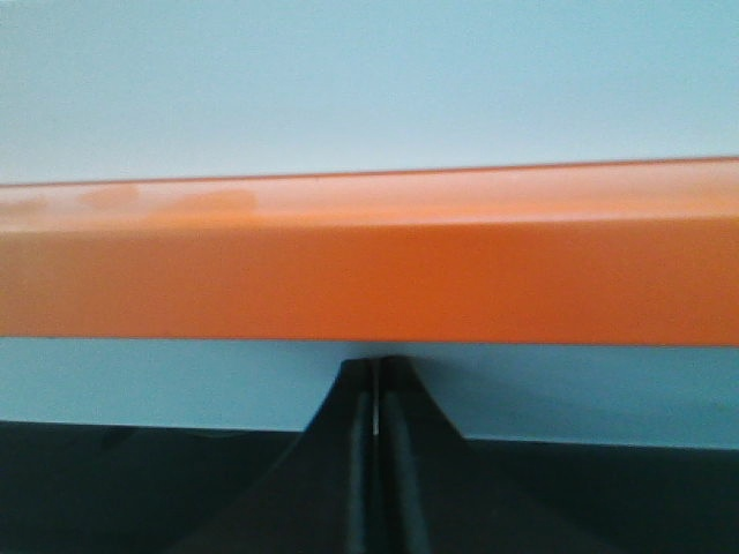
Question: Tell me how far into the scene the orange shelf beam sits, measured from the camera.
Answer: About 3.0in.

